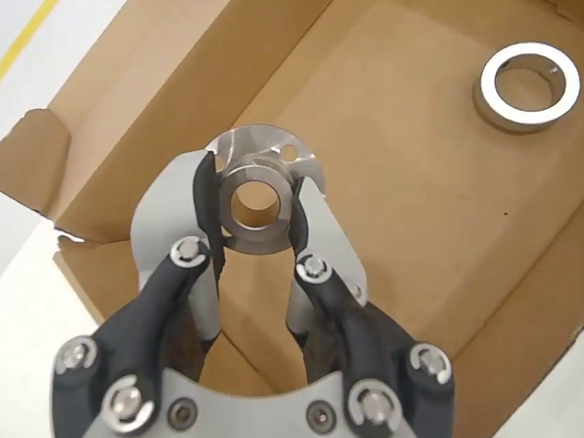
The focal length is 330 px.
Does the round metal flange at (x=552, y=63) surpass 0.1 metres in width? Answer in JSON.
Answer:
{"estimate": false}
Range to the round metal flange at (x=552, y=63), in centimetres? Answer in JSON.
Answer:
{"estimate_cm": 17.2}
